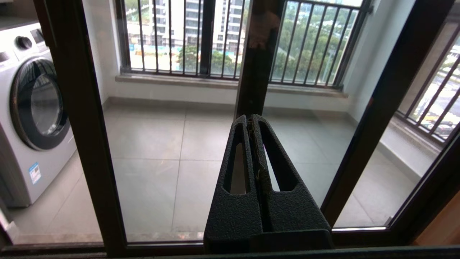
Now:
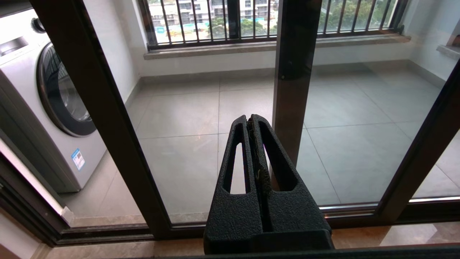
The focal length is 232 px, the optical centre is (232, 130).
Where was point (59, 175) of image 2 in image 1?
[10, 188]
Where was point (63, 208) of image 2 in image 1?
[9, 223]
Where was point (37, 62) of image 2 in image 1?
[14, 75]
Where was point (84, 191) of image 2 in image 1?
[34, 207]
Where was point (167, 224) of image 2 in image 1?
[123, 242]
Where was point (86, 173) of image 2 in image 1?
[40, 188]
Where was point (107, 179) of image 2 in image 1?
[62, 196]
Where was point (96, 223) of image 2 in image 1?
[45, 240]
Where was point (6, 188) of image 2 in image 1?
out of view
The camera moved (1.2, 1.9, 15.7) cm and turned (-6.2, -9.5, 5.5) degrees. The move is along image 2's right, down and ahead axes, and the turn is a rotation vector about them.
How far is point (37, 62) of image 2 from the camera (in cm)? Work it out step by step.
Same point in image 1: (14, 75)
Lens distortion: small
Without the rotation = (14, 75) rotated by (6.2, 9.5, -5.5) degrees = (68, 74)
Parallax in x = 68 − 37 = 31 px
Pixels from centre = 68 − 232 = -164 px
Depth = (focal length × move right − pixels from centre × move ahead) ÷ parallax = (232 × 1.2 − (-164) × 15.7) ÷ 31 = (278.4 − (-2574.8)) ÷ 31 = 2853.2 ÷ 31 = 92.0 cm
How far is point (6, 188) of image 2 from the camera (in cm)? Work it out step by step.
Same point in image 1: out of view, so can't triangulate
Depth by eye ≈ 80.5 cm
